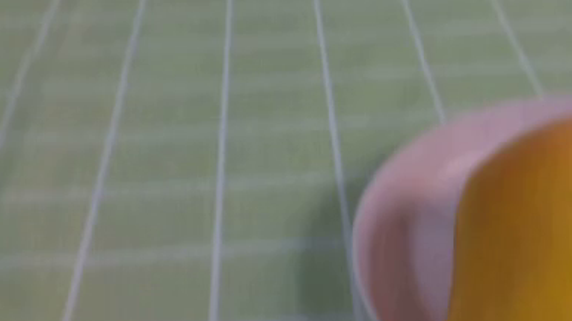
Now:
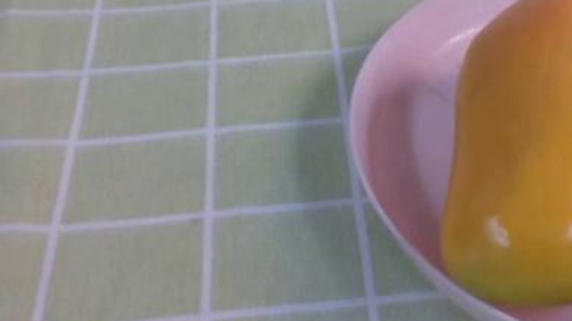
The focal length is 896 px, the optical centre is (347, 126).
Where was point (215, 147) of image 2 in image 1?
[220, 264]
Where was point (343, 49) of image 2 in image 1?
[345, 173]
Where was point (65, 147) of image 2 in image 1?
[74, 263]
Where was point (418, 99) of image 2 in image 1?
[418, 223]
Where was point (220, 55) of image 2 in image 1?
[226, 178]
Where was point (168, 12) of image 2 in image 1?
[178, 137]
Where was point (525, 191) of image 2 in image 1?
[522, 308]
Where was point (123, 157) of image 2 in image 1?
[129, 275]
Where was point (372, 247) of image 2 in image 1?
out of view
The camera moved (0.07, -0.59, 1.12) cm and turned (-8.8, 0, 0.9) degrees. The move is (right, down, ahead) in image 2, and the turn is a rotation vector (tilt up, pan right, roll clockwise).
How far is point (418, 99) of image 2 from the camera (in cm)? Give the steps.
In image 1: (418, 223)
Lens distortion: small
Without the rotation = (418, 223) rotated by (8.8, 0, -0.9) degrees = (418, 84)
Disparity in y = 84 - 99 = -15 px
Pixels from centre = 84 - 126 = -42 px
Depth = (focal length * move down - pixels from centre * move ahead) / disparity = (896 * (-0.59) - (-42) * 1.12) / (-15) = (-528.64 - (-47.04)) / (-15) = -481.6 / (-15) = 32.1 cm
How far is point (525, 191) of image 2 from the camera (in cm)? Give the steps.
In image 1: (522, 308)
Lens distortion: small
Without the rotation = (522, 308) rotated by (8.8, 0, -0.9) degrees = (520, 165)
Disparity in y = 165 - 191 = -26 px
Pixels from centre = 165 - 126 = 39 px
Depth = (focal length * move down - pixels from centre * move ahead) / disparity = (896 * (-0.59) - 39 * 1.12) / (-26) = (-528.64 - 43.68) / (-26) = -572.32 / (-26) = 22.0 cm
